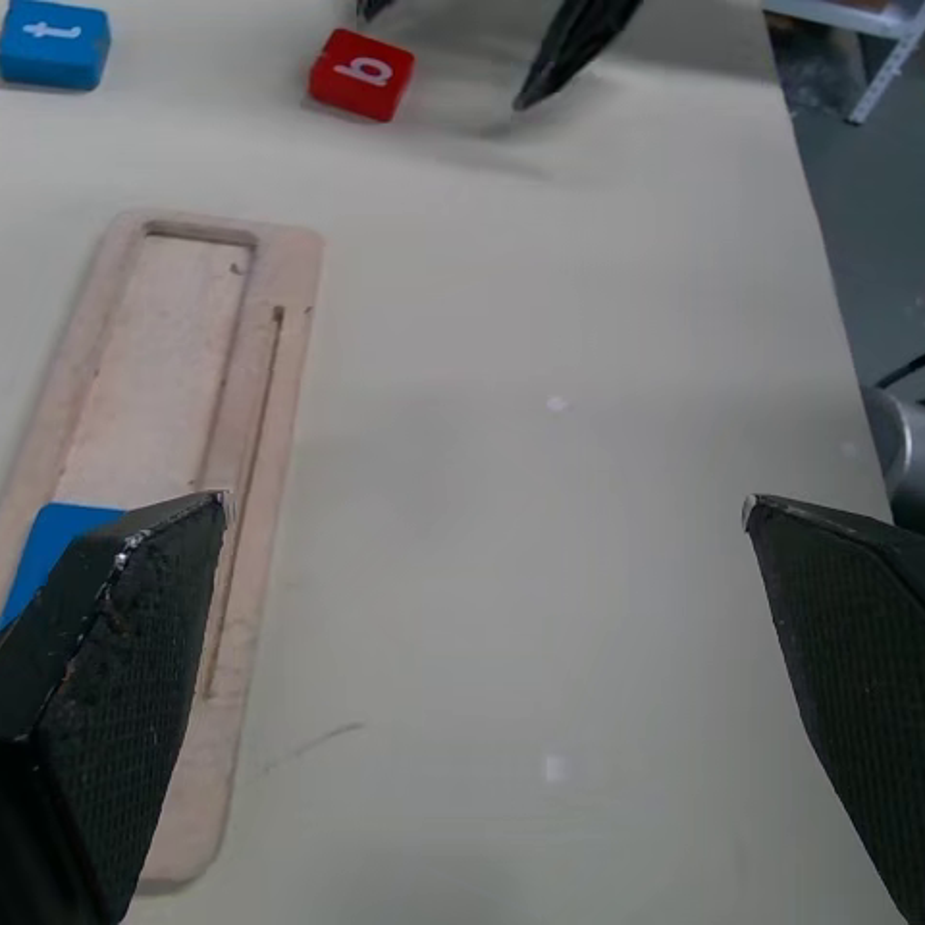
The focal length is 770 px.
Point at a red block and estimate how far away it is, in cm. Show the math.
Pixel: (361, 76)
Edge pixels: (317, 60), (402, 89)
Size in pixels = sqrt((402 - 317)^2 + (89 - 60)^2) = 90 px
True size ≈ 3.0 cm
Depth = focal length * true size / size in pixels = 770 * 3.0 / 90 = 25.7 cm
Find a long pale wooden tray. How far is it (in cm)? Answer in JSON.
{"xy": [168, 399], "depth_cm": 18.7}
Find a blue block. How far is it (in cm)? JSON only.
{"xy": [52, 43], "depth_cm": 24.1}
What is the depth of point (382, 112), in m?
0.253
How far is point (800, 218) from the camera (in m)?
0.263
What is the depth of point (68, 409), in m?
0.181
